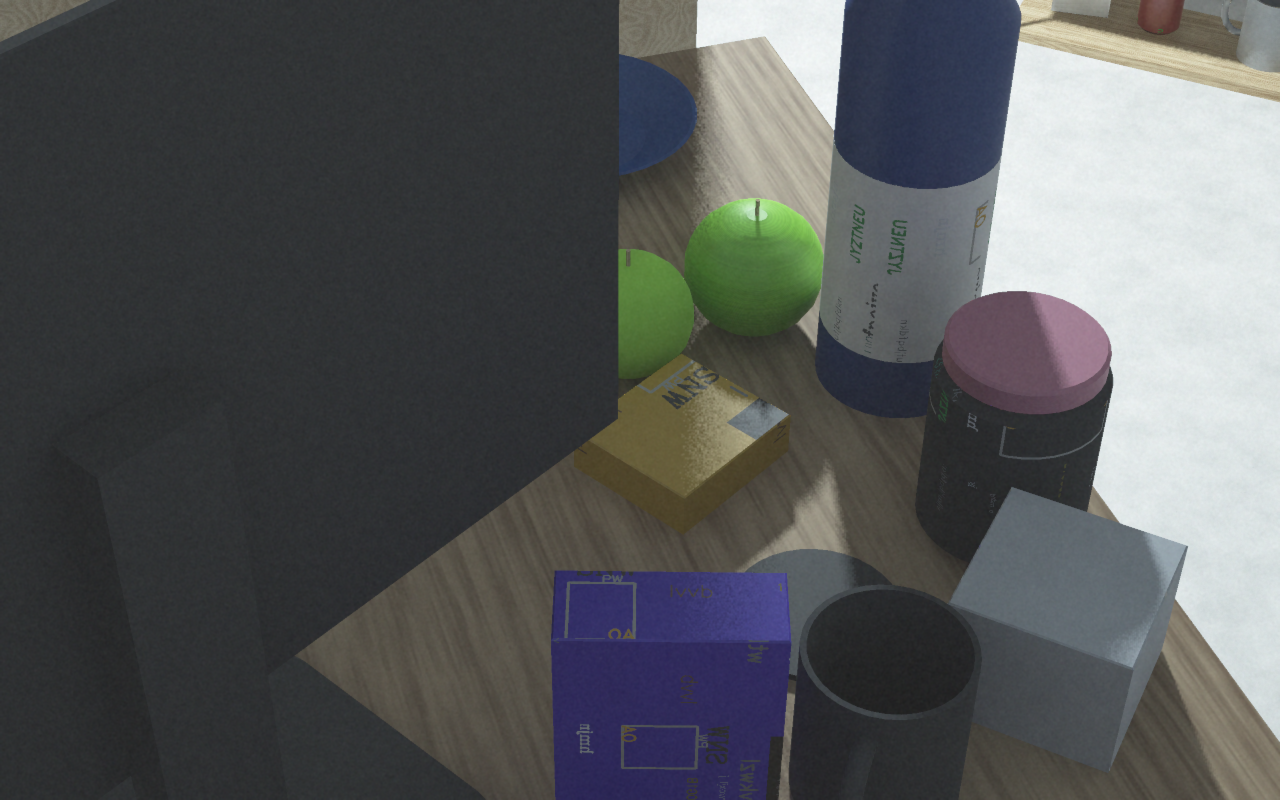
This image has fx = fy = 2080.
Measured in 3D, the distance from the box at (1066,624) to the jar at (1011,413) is 4 inches.
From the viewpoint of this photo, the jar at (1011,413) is 39 inches away.
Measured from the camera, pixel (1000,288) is 105 inches away.
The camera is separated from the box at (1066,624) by 37 inches.
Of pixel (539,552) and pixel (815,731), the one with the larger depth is pixel (539,552).
